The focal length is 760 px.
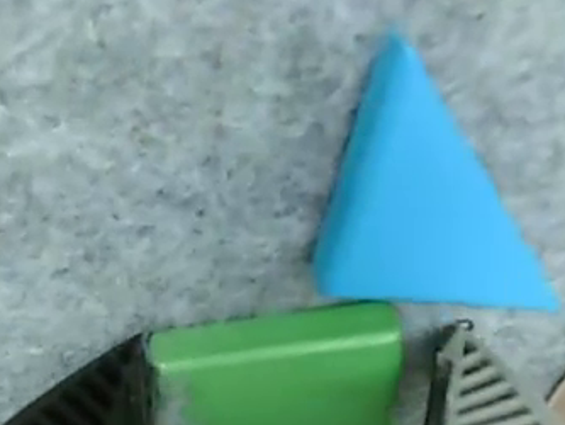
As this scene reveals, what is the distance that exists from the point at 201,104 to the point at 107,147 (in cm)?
1.3

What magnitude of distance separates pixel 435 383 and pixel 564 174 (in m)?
0.033

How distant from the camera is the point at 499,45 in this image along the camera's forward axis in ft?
0.305

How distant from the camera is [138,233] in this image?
10.1 cm

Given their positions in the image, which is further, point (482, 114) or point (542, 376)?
point (542, 376)

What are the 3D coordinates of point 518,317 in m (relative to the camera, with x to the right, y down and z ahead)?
(0.035, 0.016, 0.121)

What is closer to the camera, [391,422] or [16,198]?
[16,198]

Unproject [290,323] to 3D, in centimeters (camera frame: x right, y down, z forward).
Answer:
(0.1, 1.6, 11.0)

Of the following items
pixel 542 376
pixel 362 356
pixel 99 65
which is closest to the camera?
pixel 99 65

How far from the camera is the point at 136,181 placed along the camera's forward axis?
9.7cm

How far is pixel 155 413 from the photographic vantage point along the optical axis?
0.113m

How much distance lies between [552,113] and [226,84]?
0.040 meters

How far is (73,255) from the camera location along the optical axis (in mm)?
102

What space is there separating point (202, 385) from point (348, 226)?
0.111 feet

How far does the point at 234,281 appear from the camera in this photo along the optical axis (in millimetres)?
109

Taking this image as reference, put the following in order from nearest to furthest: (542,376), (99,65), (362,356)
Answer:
1. (99,65)
2. (362,356)
3. (542,376)

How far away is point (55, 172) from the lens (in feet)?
0.309

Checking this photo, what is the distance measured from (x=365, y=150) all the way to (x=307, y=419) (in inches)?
1.83

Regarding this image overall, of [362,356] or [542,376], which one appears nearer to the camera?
[362,356]

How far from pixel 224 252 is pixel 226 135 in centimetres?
1.8

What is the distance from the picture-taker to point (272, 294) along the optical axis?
4.38 inches

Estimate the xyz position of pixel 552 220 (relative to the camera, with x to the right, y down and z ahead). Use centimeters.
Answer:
(3.6, 0.1, 10.9)

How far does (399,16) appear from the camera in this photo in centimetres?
8.9
